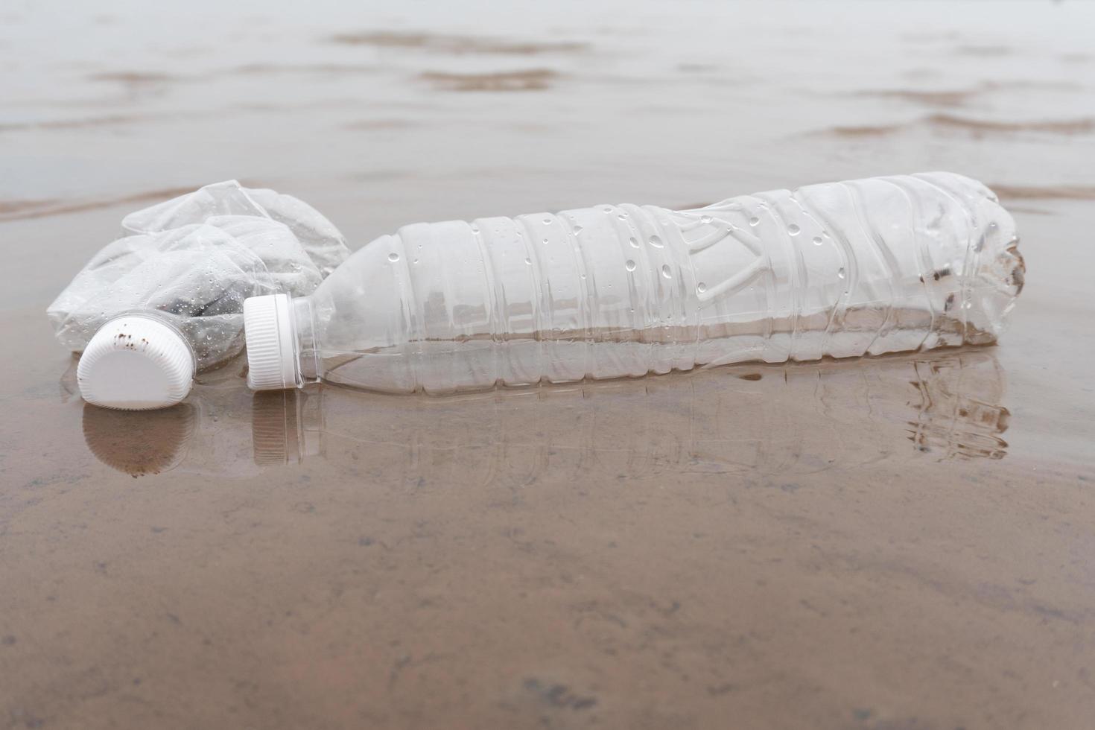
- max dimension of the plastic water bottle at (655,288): 22.7 centimeters
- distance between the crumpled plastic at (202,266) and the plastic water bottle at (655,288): 13.1 centimeters
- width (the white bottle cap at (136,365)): 3.0 centimeters
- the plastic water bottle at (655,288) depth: 38.4 centimeters
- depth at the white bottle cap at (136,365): 32.9 centimeters
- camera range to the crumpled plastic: 36.9 centimeters
